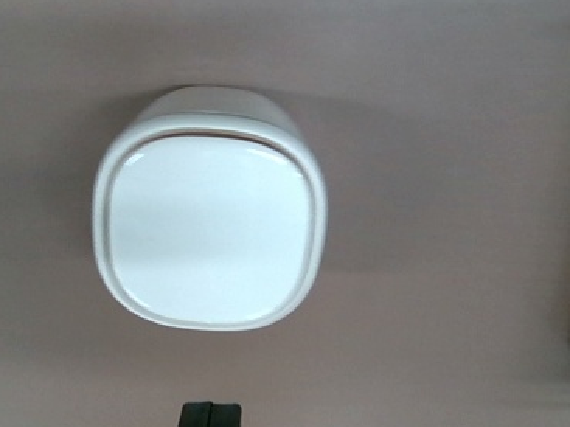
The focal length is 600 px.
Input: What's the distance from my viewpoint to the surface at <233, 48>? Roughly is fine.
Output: roughly 43 centimetres
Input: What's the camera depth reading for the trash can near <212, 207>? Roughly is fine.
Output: roughly 33 centimetres
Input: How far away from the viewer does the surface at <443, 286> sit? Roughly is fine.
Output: roughly 52 centimetres
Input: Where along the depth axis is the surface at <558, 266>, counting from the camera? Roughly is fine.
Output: roughly 52 centimetres
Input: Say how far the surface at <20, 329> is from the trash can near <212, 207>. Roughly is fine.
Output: roughly 28 centimetres
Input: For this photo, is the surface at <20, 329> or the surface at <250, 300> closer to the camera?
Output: the surface at <250, 300>
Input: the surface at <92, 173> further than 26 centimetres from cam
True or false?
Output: true
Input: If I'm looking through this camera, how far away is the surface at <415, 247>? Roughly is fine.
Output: roughly 50 centimetres
